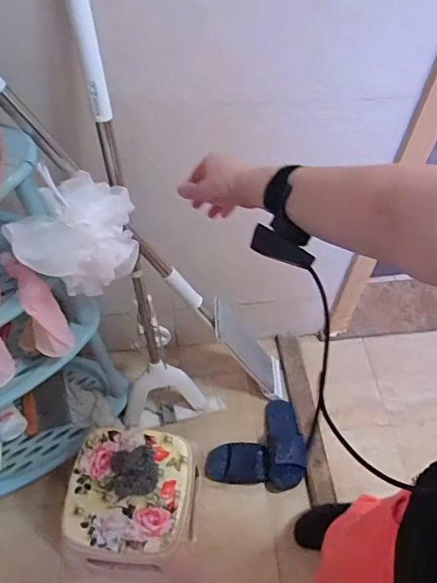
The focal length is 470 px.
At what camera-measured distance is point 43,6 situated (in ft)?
2.039

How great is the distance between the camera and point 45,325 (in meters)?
0.752

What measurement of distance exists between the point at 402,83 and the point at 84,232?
0.581 metres

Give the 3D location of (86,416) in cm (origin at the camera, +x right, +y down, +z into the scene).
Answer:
(-33.6, 31.8, 119.6)

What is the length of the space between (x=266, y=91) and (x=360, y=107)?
16.7cm

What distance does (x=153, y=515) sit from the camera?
0.904 m

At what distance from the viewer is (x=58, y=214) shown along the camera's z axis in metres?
0.647

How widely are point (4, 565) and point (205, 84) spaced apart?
1.125 meters

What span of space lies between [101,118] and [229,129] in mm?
236

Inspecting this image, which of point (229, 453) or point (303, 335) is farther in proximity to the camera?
point (303, 335)

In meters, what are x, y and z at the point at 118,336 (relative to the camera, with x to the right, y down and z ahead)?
(-0.285, 0.129, 1.337)

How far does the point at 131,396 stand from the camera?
127.6 cm

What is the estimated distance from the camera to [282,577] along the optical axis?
107.2cm

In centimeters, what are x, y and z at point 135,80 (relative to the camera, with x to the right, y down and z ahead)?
(-13.0, -33.0, 73.2)

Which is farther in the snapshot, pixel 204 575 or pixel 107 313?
pixel 107 313

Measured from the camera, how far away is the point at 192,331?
134.6 centimetres

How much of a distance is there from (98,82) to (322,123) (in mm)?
385

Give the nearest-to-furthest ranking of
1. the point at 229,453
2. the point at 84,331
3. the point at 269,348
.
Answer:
the point at 84,331, the point at 229,453, the point at 269,348

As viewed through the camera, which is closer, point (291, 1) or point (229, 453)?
point (291, 1)

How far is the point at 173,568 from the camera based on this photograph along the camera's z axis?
41.45 inches

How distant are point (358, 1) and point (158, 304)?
0.829 m

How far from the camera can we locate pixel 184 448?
38.77 inches

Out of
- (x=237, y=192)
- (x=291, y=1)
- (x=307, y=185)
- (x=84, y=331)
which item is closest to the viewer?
(x=307, y=185)
